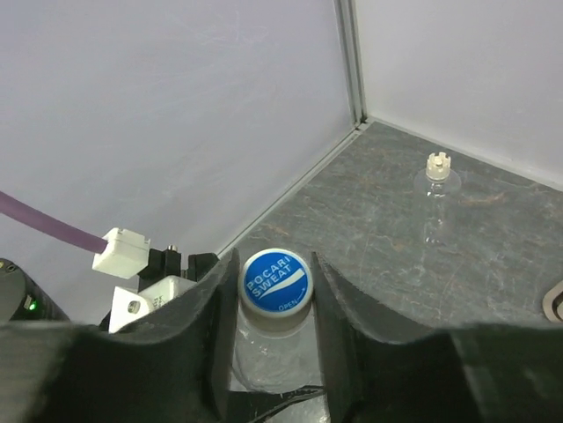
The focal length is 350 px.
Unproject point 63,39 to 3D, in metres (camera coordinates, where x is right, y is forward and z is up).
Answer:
(-0.282, 0.443, 0.225)

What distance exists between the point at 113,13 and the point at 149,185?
27.2cm

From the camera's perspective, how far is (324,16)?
700 millimetres

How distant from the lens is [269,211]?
796mm

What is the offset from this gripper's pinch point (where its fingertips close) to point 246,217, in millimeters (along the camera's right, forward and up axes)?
(-78, 677, 9)

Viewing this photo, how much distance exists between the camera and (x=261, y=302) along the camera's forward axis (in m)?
0.125

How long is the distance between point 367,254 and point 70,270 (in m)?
0.533

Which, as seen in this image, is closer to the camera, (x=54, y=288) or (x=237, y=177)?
(x=54, y=288)

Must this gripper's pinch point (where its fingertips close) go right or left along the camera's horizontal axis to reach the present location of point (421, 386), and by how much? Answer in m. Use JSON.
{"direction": "right", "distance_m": 0.020}

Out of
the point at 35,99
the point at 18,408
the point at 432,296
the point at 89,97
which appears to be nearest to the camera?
the point at 18,408

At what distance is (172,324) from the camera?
0.075 metres

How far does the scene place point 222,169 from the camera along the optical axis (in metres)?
0.713

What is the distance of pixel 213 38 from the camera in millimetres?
572

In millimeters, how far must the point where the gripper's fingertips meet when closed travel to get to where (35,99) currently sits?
476

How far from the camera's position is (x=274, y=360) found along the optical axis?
1.861ft

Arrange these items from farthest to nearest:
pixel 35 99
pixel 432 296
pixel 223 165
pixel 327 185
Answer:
1. pixel 327 185
2. pixel 223 165
3. pixel 432 296
4. pixel 35 99

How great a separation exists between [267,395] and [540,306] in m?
0.490

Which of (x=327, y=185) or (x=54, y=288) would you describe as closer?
(x=54, y=288)

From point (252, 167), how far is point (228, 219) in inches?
5.21

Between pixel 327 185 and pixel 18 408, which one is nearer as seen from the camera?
pixel 18 408

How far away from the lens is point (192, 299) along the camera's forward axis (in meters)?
0.093

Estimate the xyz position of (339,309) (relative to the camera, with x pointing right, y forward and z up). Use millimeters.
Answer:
(15, 85, -24)

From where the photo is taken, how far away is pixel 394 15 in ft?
2.153

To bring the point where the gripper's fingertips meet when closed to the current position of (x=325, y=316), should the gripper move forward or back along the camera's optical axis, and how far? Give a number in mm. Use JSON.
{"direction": "back", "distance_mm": 47}

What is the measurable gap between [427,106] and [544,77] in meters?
0.229

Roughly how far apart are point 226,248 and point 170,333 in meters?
0.707

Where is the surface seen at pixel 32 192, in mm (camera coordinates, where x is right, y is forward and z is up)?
(-364, 502, 29)
